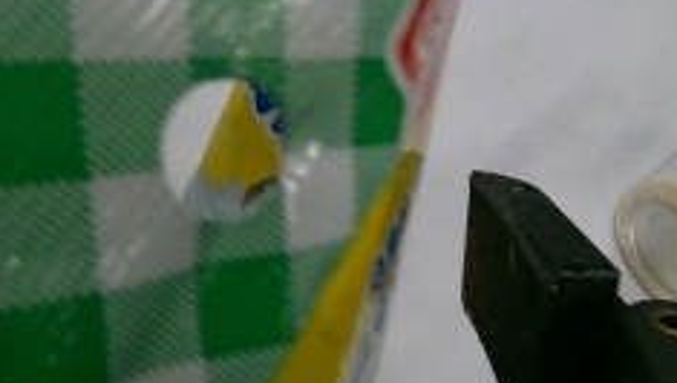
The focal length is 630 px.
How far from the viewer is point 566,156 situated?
0.311m

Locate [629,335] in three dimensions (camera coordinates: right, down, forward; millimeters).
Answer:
(34, 17, 73)

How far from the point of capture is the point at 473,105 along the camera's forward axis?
312 mm

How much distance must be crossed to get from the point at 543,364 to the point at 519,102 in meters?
0.262

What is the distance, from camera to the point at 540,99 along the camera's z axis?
1.077ft

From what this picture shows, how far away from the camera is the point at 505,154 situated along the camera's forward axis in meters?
0.300

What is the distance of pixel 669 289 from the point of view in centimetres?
26.8

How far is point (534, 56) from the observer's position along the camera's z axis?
0.347m

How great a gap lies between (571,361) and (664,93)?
33.4cm

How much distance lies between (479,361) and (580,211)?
0.100m

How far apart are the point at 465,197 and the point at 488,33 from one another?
115mm

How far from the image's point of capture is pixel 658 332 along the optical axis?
7.3 cm

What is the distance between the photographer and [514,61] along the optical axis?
33.9cm

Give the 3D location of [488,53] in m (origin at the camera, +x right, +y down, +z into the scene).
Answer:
(0.079, -0.073, 0.337)

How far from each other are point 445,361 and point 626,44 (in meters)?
0.247

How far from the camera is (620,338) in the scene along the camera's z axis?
75 millimetres

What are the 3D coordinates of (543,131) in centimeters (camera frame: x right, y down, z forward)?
(10.2, -3.0, 31.7)
